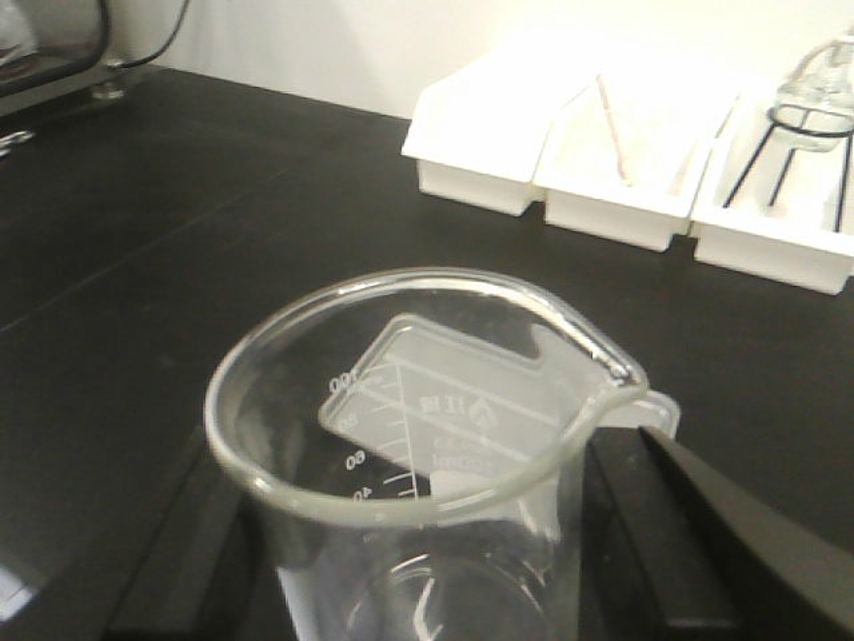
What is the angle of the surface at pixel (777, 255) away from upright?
13 degrees.
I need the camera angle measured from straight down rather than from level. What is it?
53 degrees.
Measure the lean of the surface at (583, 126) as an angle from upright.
9 degrees.
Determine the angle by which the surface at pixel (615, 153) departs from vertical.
10 degrees.
